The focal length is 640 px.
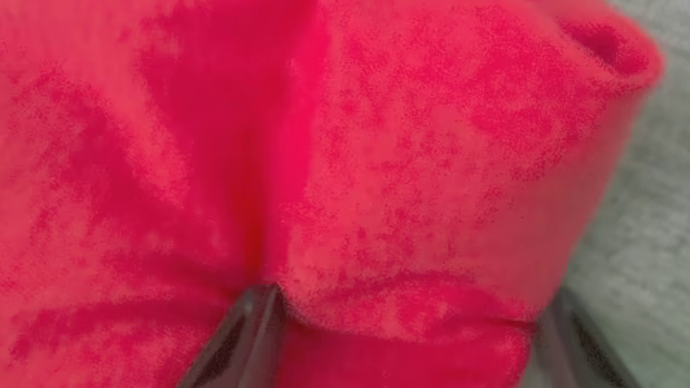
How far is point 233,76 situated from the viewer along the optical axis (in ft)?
0.346

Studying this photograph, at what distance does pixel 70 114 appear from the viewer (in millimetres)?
111

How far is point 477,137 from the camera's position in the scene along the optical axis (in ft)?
0.285

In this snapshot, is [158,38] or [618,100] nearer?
[618,100]

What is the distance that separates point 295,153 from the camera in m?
0.102

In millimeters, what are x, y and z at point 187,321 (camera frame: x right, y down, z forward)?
(-27, 22, 107)

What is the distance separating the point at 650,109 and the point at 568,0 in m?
0.019

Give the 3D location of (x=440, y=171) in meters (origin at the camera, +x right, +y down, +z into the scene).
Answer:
(0.013, -0.003, 0.089)

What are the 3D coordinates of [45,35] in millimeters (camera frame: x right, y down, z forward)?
(-50, -26, 113)

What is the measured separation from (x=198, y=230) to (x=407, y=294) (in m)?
0.036

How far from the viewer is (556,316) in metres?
0.090

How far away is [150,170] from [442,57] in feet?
0.167

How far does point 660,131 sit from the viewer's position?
3.50 inches

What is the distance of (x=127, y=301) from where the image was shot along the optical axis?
10.8 centimetres

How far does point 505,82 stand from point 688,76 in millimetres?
27

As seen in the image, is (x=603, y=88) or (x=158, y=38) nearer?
(x=603, y=88)

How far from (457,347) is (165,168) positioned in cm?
5.5

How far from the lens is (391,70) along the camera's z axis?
0.092 metres

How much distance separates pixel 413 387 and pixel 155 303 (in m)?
0.045

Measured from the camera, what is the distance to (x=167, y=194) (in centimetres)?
10.7

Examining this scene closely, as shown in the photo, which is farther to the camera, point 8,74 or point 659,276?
point 8,74
